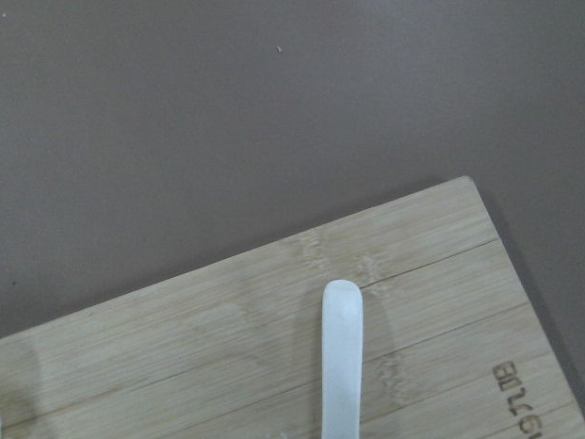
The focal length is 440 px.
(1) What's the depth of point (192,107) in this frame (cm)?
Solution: 23.8 cm.
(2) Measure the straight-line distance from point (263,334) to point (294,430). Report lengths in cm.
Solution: 4.2 cm.
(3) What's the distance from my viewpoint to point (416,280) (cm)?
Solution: 20.1 cm.
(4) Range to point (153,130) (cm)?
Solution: 23.5 cm.
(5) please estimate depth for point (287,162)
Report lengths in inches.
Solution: 9.1 in.
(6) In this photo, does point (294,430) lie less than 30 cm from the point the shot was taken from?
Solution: Yes.
